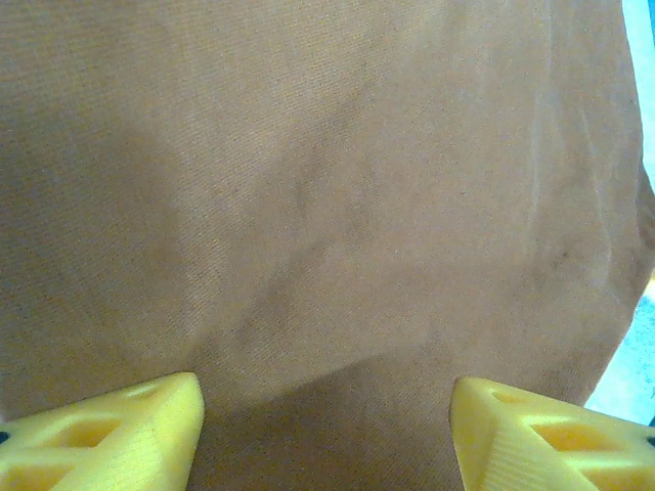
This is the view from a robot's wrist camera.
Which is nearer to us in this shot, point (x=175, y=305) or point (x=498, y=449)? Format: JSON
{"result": "point (x=498, y=449)"}

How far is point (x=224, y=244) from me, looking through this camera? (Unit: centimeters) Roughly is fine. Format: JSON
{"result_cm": 10}

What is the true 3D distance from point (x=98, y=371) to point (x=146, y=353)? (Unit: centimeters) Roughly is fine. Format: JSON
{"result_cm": 1}

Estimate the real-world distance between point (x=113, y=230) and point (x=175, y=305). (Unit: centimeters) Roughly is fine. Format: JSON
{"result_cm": 2}

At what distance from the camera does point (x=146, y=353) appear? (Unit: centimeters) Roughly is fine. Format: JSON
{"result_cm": 9}

